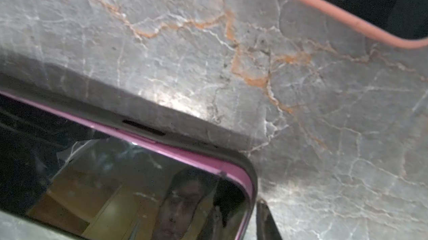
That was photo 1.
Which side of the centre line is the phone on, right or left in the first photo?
left
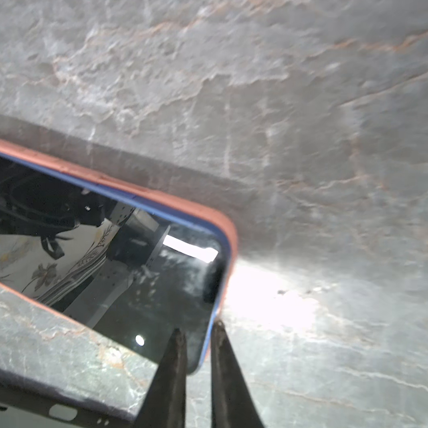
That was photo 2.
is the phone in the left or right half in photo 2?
left
